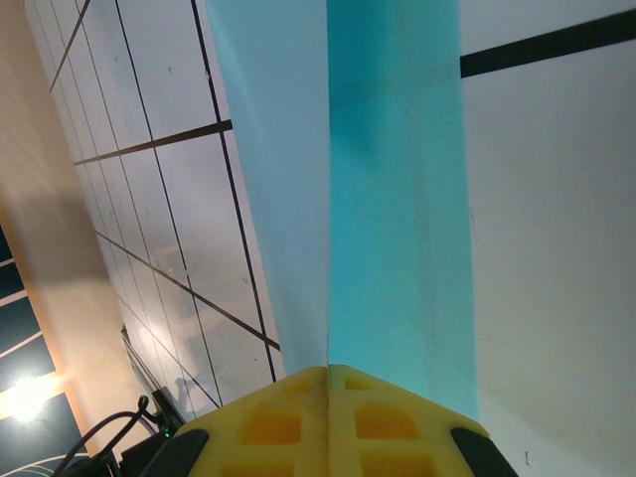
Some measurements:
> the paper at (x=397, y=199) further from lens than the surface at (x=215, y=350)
No
